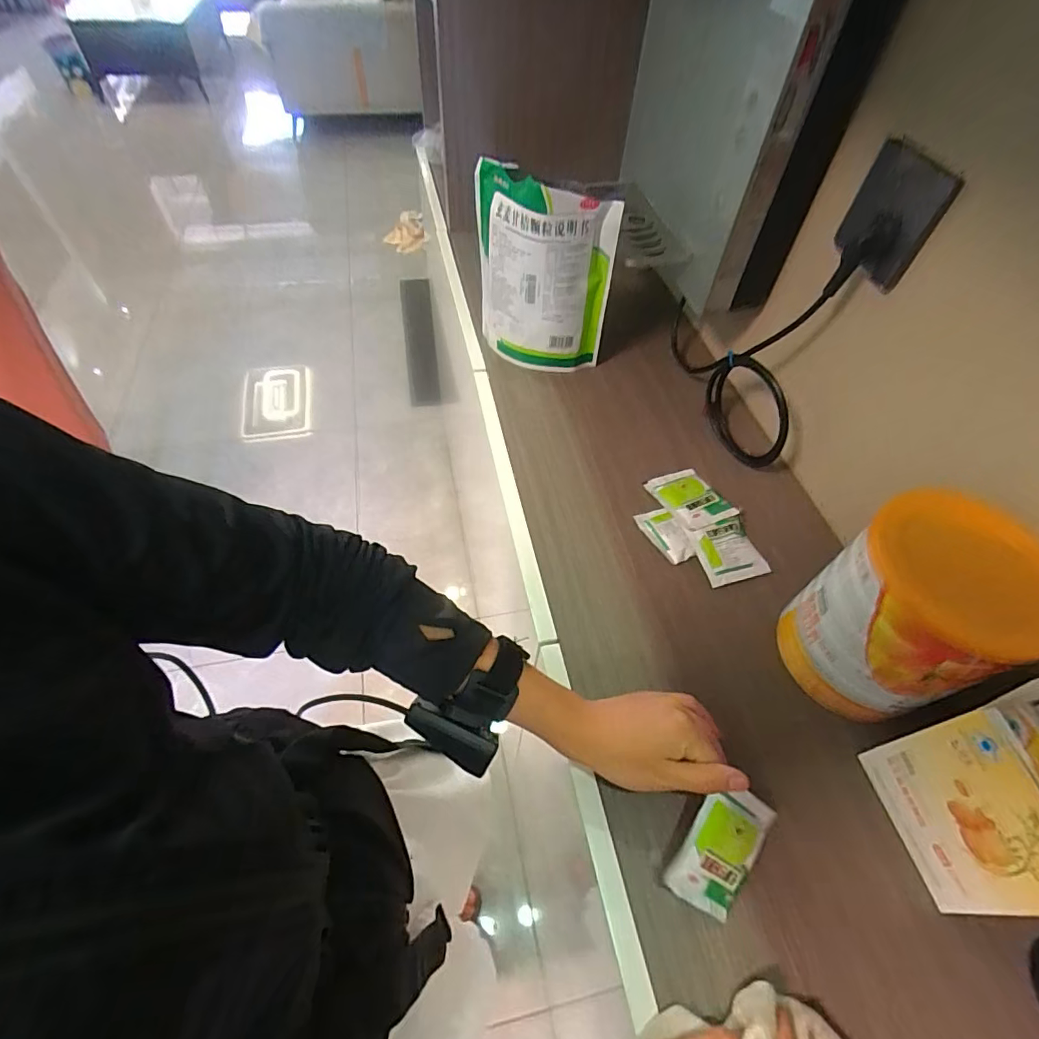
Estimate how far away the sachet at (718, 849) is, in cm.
35.9
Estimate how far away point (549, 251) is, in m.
0.597
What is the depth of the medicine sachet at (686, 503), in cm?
57.1
